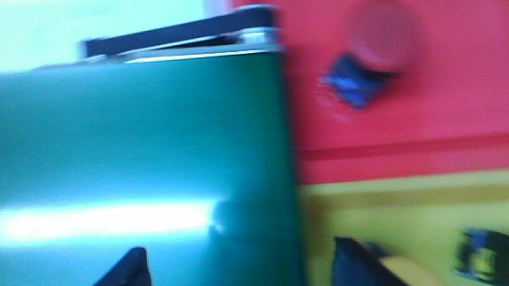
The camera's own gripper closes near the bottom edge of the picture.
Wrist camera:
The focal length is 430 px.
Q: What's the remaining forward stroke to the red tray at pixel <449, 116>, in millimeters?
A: 180 millimeters along the approach axis.
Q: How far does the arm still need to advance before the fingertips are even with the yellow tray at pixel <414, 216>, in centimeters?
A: 15.1 centimeters in the pointing direction.
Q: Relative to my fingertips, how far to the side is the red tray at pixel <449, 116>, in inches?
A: Looks like 5.3 inches to the right.
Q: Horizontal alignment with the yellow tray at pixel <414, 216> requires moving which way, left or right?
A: My answer: right.
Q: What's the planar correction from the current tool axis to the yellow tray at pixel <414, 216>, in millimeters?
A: It's 108 millimeters to the right and 62 millimeters down.
